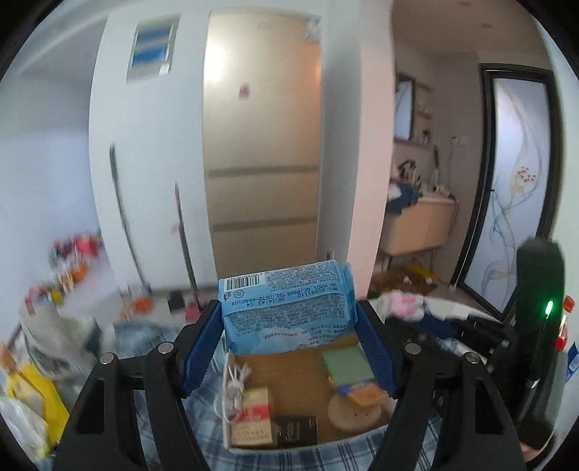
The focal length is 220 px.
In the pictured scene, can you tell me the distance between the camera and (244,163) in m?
0.89

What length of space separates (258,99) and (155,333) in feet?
2.94

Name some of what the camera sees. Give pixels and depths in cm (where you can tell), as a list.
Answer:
- white cable (235,384)
- open cardboard box (290,384): 30.2 cm
- green card (346,364): 31.6 cm

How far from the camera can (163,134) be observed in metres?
1.12

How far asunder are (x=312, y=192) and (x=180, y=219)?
0.69 metres

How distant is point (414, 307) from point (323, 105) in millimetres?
1571

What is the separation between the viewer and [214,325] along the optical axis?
0.10 meters

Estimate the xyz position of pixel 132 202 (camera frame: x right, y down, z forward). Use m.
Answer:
(-1.068, -0.286, 1.220)

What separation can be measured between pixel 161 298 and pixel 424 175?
2.52m

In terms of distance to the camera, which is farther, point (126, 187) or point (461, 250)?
point (461, 250)

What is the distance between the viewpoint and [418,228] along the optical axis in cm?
140.1

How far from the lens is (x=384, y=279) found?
185.5 cm

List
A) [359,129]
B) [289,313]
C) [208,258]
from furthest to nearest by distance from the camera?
[208,258] → [359,129] → [289,313]

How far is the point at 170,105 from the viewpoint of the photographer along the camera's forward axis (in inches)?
41.28

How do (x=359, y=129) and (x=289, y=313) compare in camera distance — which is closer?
(x=289, y=313)

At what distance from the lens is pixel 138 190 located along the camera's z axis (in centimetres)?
120.5

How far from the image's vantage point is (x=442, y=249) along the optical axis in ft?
5.93

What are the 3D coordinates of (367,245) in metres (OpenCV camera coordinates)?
(0.494, 0.006, 1.351)
